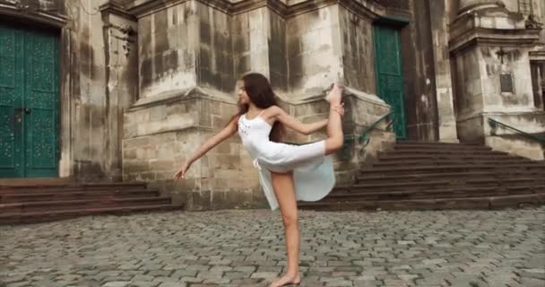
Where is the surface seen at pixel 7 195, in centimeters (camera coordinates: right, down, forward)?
(-457, 90, 755)

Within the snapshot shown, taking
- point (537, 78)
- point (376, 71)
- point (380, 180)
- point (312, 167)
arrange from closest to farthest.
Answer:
point (312, 167), point (380, 180), point (376, 71), point (537, 78)

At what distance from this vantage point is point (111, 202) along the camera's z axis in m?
8.55

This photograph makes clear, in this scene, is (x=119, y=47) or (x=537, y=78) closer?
(x=119, y=47)

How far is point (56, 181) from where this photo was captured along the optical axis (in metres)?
9.81

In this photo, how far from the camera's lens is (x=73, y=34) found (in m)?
10.4

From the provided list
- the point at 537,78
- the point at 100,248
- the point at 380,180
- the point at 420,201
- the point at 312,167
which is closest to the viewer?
the point at 312,167

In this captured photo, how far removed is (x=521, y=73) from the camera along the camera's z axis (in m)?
14.2

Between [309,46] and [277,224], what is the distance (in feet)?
20.0

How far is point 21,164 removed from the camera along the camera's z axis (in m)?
9.52

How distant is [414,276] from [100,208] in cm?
642

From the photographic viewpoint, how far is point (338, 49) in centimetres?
1080

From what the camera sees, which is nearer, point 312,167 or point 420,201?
point 312,167

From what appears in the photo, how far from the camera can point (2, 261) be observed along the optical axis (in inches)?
166

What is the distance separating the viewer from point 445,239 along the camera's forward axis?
4750mm

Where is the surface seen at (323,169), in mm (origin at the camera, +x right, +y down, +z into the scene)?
(380, 198, 3283)

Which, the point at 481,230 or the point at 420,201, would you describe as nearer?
the point at 481,230

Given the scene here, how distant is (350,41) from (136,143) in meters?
5.90

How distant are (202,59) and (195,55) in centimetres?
18

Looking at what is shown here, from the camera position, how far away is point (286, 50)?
11.5 m

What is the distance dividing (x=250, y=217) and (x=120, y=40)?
20.2 feet

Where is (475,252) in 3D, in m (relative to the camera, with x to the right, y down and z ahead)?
(1.89, 1.01, 4.08)

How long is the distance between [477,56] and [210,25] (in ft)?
29.6
